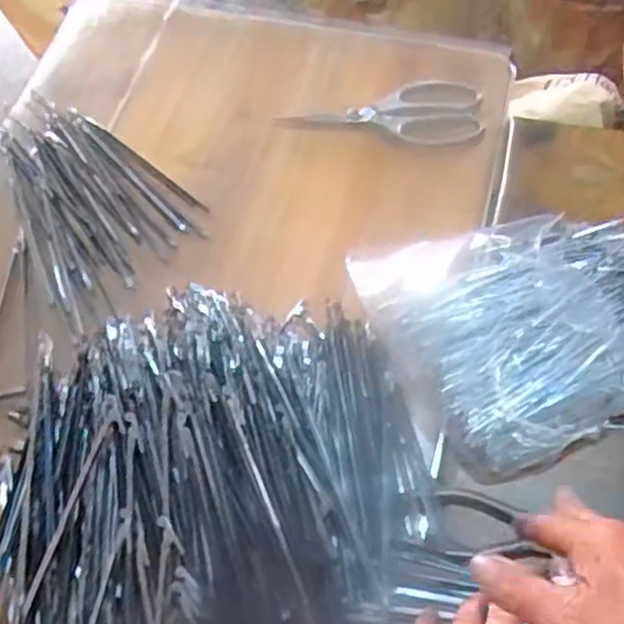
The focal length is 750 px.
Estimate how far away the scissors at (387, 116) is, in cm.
72.8
